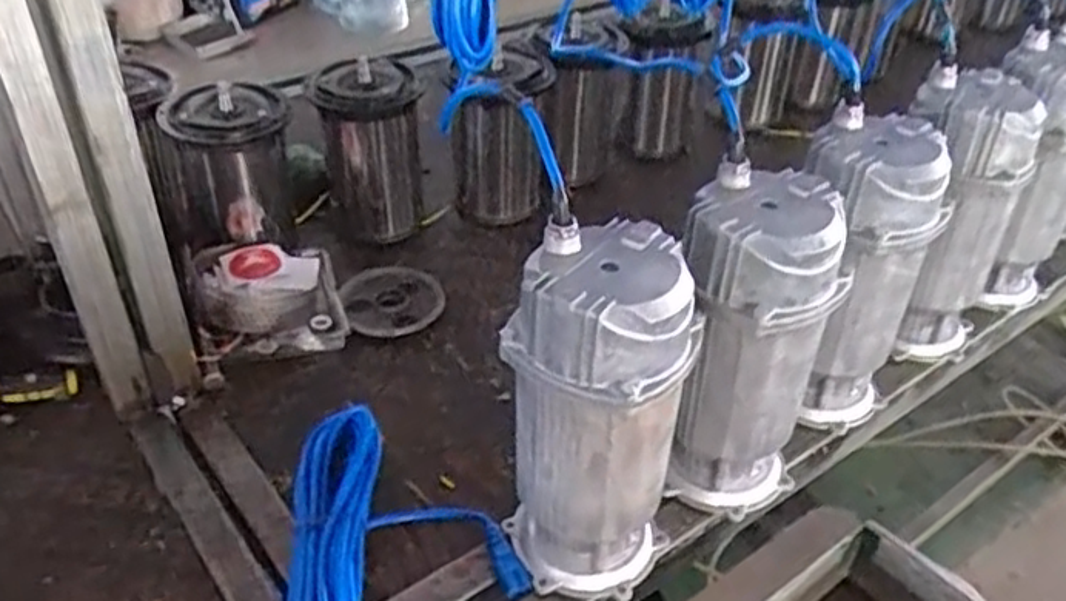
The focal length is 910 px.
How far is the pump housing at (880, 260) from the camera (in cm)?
87.9
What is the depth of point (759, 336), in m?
0.721
